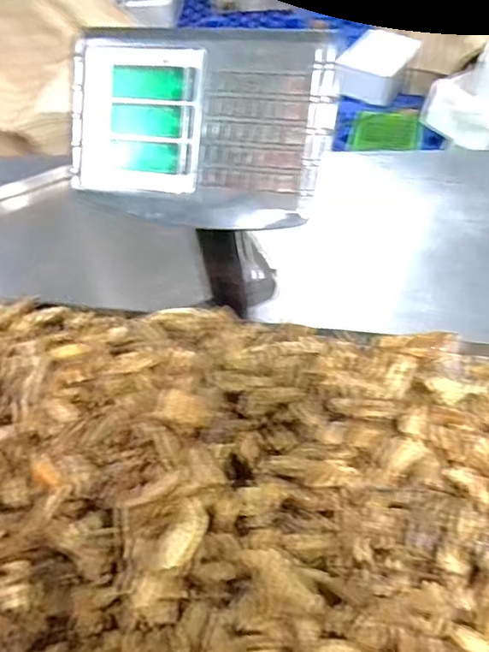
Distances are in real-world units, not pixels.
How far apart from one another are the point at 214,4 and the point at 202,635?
8.411ft

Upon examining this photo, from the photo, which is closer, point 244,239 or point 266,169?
point 266,169

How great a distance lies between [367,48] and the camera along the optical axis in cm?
179.4

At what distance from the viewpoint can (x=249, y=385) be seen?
492mm

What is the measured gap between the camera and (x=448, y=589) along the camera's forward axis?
1.322 ft

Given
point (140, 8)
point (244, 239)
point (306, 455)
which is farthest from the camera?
point (140, 8)

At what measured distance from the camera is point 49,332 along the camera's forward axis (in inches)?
24.80

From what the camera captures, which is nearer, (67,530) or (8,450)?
(67,530)

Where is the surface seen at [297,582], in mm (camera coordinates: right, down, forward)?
(43, 206, 402)

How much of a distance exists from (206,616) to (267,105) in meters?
0.426

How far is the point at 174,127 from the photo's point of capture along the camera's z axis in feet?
1.466

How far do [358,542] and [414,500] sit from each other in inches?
2.50

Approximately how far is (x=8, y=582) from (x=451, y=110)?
62.99 inches

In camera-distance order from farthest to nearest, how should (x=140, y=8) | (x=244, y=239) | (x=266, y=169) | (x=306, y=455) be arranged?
(x=140, y=8) > (x=244, y=239) > (x=306, y=455) > (x=266, y=169)

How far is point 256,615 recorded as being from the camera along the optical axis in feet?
1.339

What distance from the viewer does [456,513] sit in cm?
43.5

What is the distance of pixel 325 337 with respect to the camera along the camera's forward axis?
1.877 feet

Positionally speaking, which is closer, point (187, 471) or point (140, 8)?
point (187, 471)

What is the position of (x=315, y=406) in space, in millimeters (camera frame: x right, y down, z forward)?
(71, 80, 498)

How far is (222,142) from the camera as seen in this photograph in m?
0.435

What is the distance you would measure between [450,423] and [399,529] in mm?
127

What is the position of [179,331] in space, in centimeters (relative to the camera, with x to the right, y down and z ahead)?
(-7.4, 0.6, 56.9)
